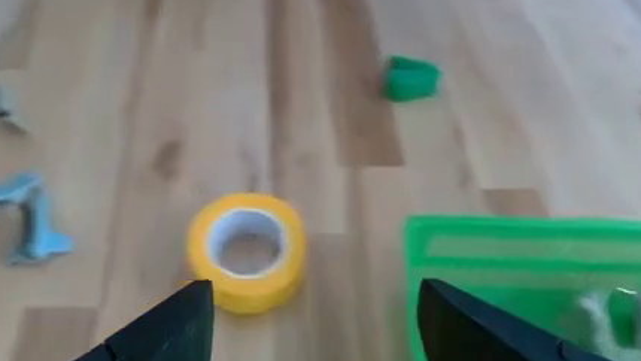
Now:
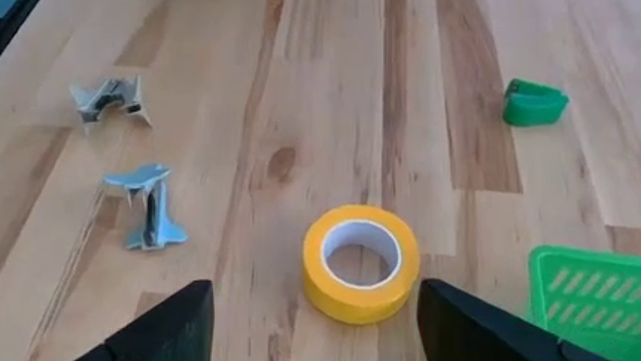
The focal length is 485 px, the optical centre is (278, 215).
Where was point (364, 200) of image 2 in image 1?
[252, 188]
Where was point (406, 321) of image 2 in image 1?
[300, 307]
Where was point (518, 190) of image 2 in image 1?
[400, 163]
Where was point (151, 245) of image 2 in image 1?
[31, 258]
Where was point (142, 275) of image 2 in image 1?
[23, 290]
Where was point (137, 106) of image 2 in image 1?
[5, 112]
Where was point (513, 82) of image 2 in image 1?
[393, 59]
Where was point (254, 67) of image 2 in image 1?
[134, 62]
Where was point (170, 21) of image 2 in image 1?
[42, 19]
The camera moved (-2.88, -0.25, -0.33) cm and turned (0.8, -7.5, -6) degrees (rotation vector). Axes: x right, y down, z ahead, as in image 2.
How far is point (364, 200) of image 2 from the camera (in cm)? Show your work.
In image 1: (252, 188)
Lens distortion: small
Without the rotation = (252, 188) rotated by (-0.8, 7.5, 6) degrees = (318, 195)
Disparity in x = 318 - 364 = -46 px
Pixels from centre = 318 - 278 = 40 px
Depth = (focal length · move right - pixels from centre · move ahead) / disparity = (485 · (-2.88) - 40 · (-0.33)) / (-46) = (-1396.8 - (-13.2)) / (-46) = -1383.6 / (-46) = 30.1 cm
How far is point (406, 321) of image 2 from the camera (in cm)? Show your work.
In image 1: (300, 307)
Lens distortion: small
Without the rotation = (300, 307) rotated by (-0.8, 7.5, 6) degrees = (354, 320)
Disparity in x = 354 - 406 = -52 px
Pixels from centre = 354 - 278 = 76 px
Depth = (focal length · move right - pixels from centre · move ahead) / disparity = (485 · (-2.88) - 76 · (-0.33)) / (-52) = (-1396.8 - (-25.08)) / (-52) = -1371.72 / (-52) = 26.4 cm
